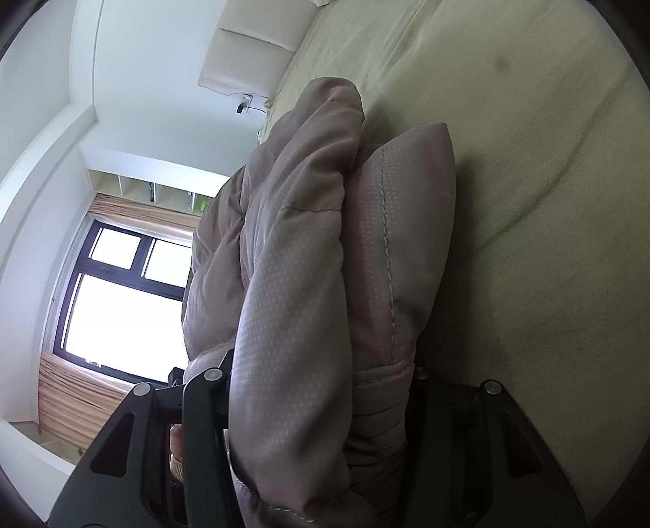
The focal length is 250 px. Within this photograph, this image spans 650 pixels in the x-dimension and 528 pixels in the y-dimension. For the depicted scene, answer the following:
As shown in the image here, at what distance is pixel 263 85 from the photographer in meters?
1.331

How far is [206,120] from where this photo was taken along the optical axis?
5.491 feet

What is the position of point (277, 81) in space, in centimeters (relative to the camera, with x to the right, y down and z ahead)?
(-25.7, -115.8, 129.8)

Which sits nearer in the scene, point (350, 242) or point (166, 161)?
point (350, 242)

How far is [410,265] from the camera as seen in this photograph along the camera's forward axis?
0.071 metres

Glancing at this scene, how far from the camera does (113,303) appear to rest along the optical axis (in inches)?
70.98

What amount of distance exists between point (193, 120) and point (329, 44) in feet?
5.901

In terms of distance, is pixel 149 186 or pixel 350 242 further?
pixel 149 186

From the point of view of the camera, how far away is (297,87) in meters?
0.599

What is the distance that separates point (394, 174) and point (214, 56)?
1811 mm

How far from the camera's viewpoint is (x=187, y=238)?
2206mm

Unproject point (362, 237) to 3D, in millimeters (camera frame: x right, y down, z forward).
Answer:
(14, -7, 75)

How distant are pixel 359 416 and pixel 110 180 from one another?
9.591ft

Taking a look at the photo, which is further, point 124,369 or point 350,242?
point 124,369

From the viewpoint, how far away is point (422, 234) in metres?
0.071

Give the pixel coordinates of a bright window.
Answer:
(118,293)

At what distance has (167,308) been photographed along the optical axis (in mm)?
2078

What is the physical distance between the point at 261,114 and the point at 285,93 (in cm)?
95.4
